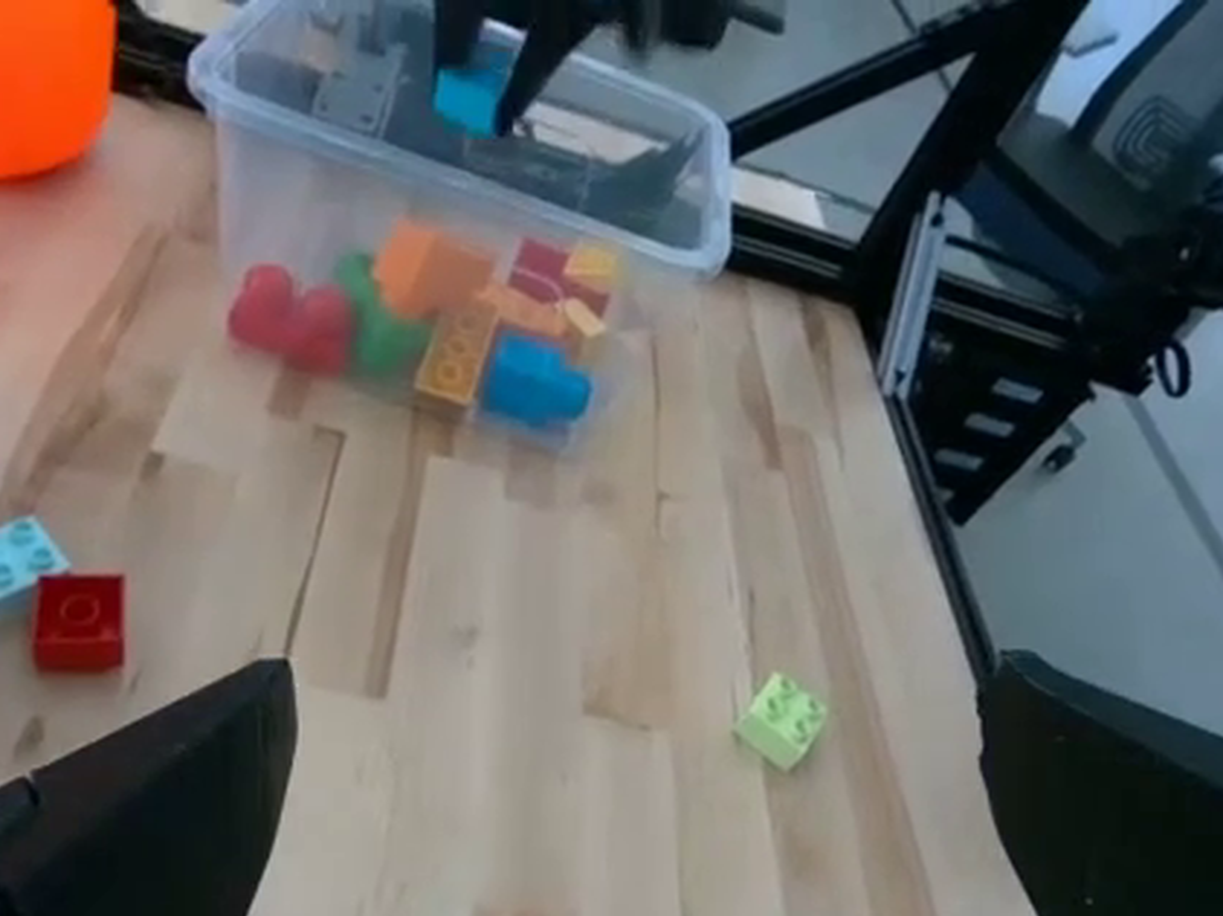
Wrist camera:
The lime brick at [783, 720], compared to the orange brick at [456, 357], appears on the right side in the image.
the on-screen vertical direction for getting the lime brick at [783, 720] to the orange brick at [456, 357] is up
